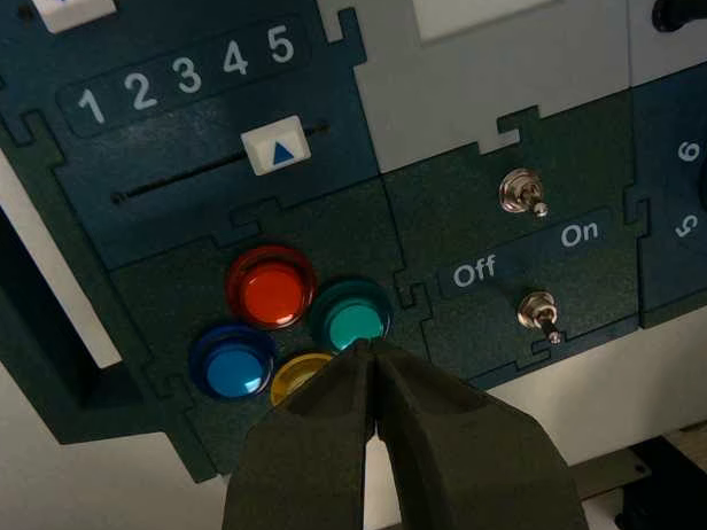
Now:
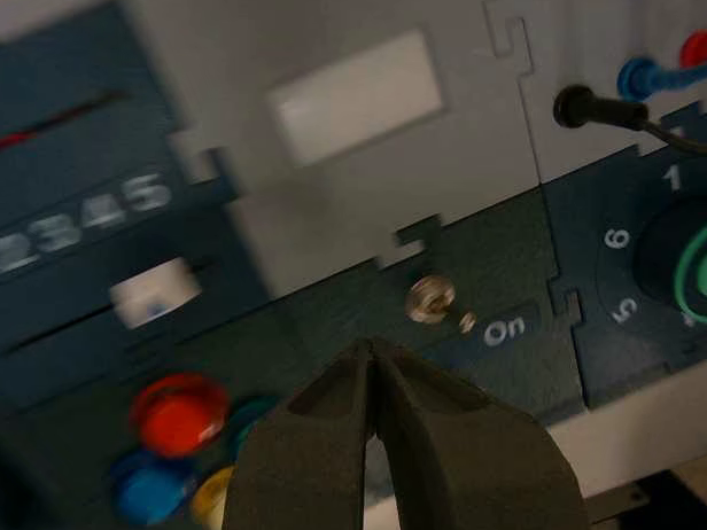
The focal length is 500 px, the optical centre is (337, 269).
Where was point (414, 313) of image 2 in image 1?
[505, 203]
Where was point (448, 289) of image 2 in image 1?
[536, 183]
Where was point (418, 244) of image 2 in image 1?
[515, 134]
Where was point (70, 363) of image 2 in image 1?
[175, 218]
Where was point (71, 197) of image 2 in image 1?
[207, 40]
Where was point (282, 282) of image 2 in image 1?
[387, 157]
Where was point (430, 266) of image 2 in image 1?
[523, 158]
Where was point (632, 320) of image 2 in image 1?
[692, 237]
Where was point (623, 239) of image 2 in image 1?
[694, 152]
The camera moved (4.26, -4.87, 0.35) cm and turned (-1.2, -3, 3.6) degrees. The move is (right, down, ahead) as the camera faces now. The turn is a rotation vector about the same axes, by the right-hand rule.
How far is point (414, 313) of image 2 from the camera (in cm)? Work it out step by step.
Same point in image 1: (505, 203)
Lens distortion: small
With the camera's turn undone = (505, 203) rotated by (1.2, 3, -3.6) degrees = (530, 179)
Shift in y = 179 − 313 = -134 px
Pixels from centre = 179 − 269 = -90 px
Depth = (focal length × move down − pixels from centre × move ahead) ÷ shift = (500 × (-4.87) − (-90) × 0.35) ÷ (-134) = (-2435 − (-31.5)) ÷ (-134) = -2403.5 ÷ (-134) = 17.9 cm
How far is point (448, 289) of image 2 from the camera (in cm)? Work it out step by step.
Same point in image 1: (536, 183)
Lens distortion: small
With the camera's turn undone = (536, 183) rotated by (1.2, 3, -3.6) degrees = (562, 157)
Shift in y = 157 − 289 = -132 px
Pixels from centre = 157 − 269 = -112 px
Depth = (focal length × move down − pixels from centre × move ahead) ÷ shift = (500 × (-4.87) − (-112) × 0.35) ÷ (-132) = (-2435 − (-39.2)) ÷ (-132) = -2395.8 ÷ (-132) = 18.2 cm
